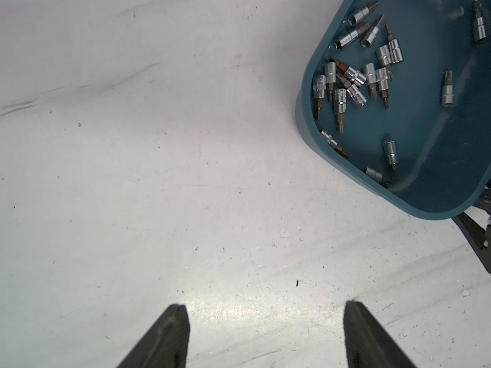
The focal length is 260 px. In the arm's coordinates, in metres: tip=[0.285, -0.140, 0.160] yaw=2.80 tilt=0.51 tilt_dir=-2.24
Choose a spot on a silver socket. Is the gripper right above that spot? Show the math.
Silver socket: pixel (359, 15)
Where the gripper would land: (224, 224)
Error right in the picture ≈ 0.127 m
Error up in the picture ≈ 0.185 m
Picture right, in the arm's axes = (cos(yaw), sin(yaw)) = (cos(2.80), sin(2.80)) = (-0.942, 0.335)
Picture up, in the arm's axes = (-sin(yaw), cos(yaw)) = (-0.335, -0.942)
Move = error right * picture right + error up * picture up = 0.127 * (-0.942, 0.335) + 0.185 * (-0.335, -0.942) = (-0.182, -0.132) m
Goal = tip + move = (0.285, -0.140) + (-0.182, -0.132) = (0.103, -0.272) m
Distance to move = sqrt((-0.182)^2 + (-0.132)^2) = 0.225 m
Lined up (within 0.02 m)? 0.225 >= 0.02, so no
